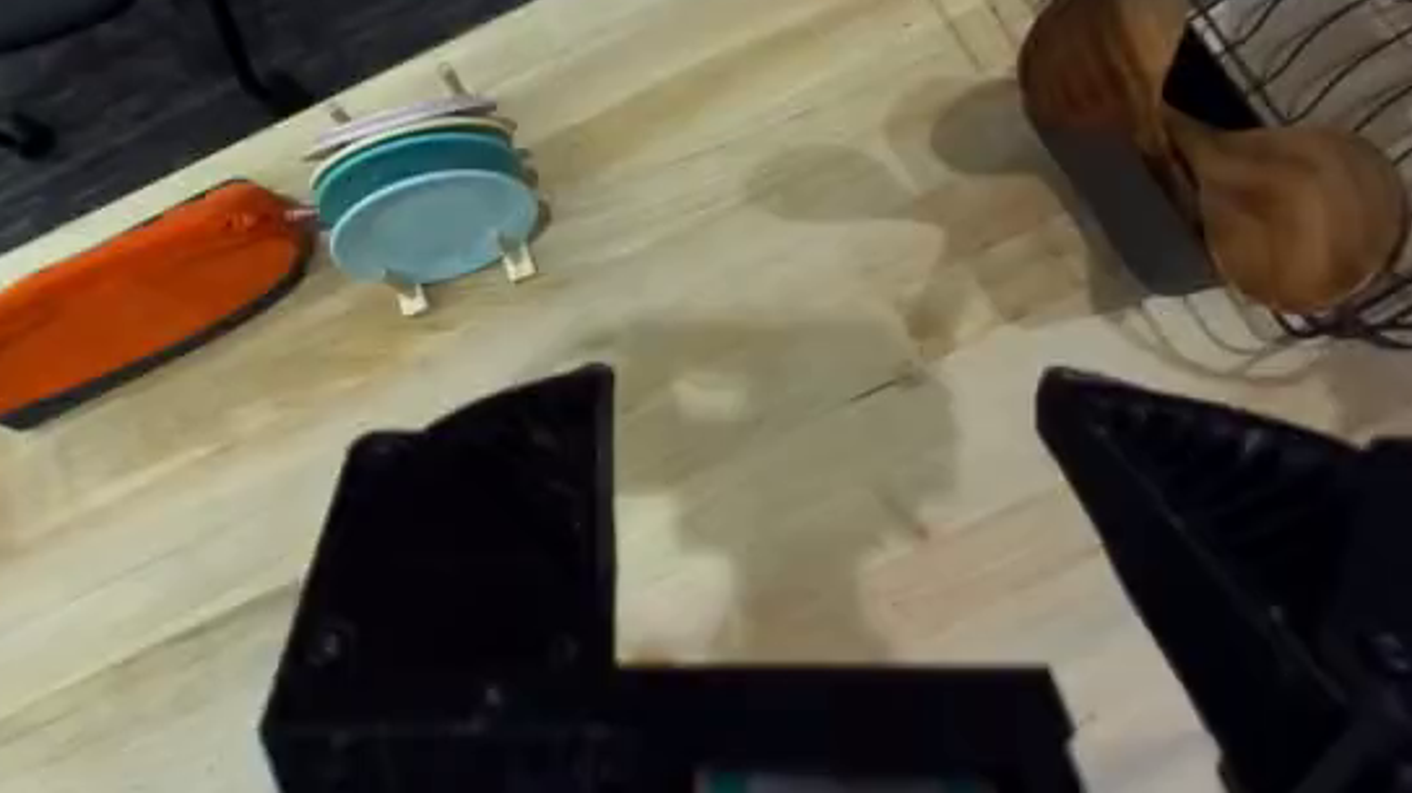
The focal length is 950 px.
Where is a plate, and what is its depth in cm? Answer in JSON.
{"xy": [417, 235], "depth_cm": 51.5}
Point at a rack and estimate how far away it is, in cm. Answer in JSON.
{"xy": [1317, 48], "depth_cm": 56.3}
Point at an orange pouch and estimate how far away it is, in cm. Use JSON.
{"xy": [115, 310], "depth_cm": 52.8}
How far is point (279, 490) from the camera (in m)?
0.576
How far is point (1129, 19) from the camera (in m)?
0.385
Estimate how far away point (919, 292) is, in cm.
56.2
